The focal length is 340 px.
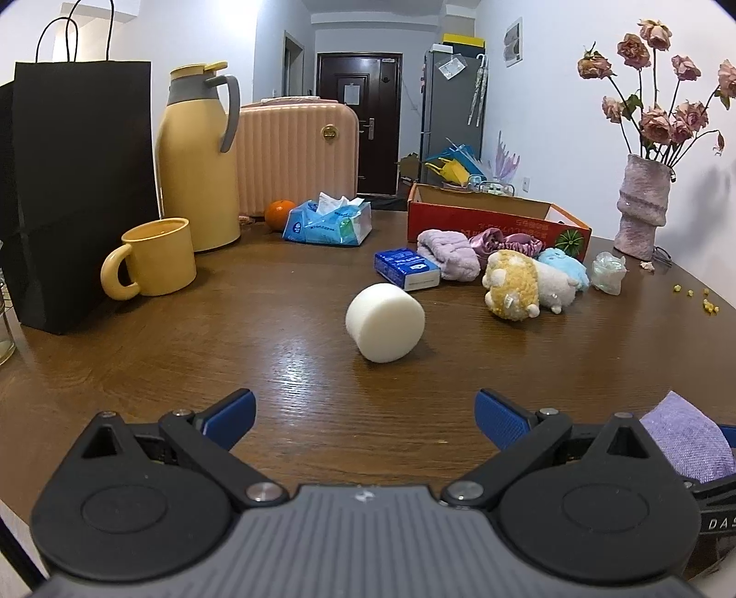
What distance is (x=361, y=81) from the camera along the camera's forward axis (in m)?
3.983

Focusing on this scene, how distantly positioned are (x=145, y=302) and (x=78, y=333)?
0.318 ft

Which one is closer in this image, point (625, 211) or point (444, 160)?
point (625, 211)

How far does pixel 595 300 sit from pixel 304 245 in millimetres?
449

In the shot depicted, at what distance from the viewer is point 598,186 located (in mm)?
1080

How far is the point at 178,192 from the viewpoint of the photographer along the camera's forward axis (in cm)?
45.4

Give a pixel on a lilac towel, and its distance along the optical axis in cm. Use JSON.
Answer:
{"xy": [449, 253], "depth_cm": 41.2}

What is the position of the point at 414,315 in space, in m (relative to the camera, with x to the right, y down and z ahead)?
(0.039, 0.006, 0.273)

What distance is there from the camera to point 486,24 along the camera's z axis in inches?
88.30

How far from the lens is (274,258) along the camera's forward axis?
1.602 ft

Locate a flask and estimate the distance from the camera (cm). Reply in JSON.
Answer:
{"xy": [198, 161], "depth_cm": 44.2}

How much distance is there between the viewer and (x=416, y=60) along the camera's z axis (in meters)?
3.754

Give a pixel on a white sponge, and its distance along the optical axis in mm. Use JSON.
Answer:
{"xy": [385, 322], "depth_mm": 265}

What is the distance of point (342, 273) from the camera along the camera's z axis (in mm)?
446

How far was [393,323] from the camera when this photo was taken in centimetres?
26.7

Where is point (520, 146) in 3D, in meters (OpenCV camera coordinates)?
(1.003, -1.048, 1.900)

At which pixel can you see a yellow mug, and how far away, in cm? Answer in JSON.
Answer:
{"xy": [157, 258], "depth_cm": 35.5}

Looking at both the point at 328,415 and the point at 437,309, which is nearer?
the point at 328,415

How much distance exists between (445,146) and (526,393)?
120.95 inches

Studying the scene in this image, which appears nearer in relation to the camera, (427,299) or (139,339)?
(139,339)

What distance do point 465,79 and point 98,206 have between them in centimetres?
316.7
